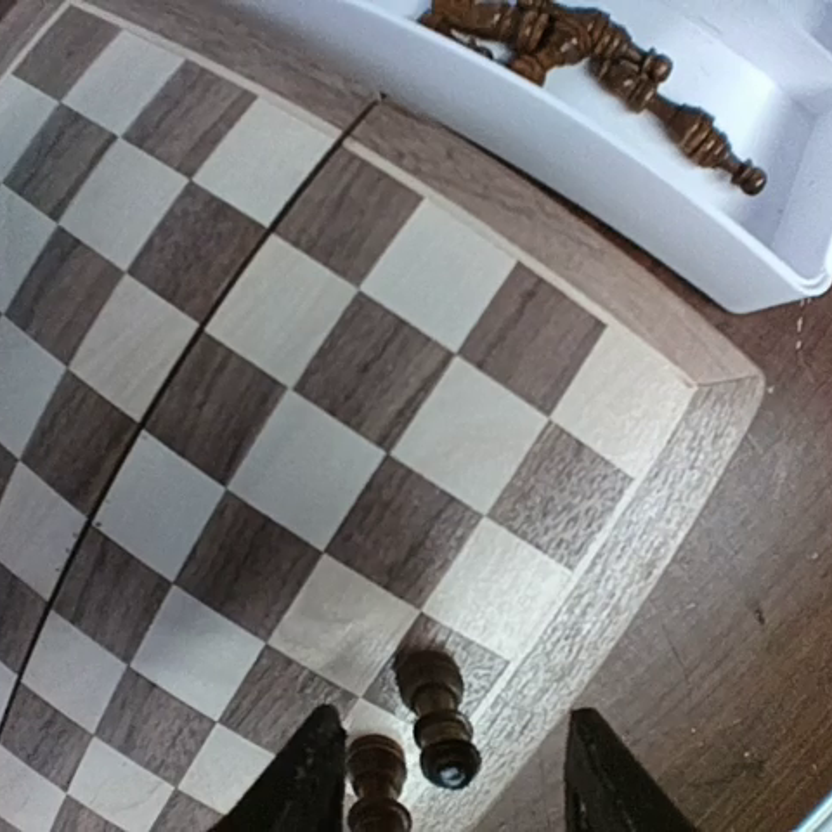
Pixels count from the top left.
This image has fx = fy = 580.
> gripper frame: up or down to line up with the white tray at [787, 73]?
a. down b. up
b.
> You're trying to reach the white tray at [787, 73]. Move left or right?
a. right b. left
a.
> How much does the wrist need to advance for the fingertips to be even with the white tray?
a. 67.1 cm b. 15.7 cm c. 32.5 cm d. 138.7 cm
b.
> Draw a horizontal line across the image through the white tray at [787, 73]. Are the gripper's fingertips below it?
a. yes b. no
a.
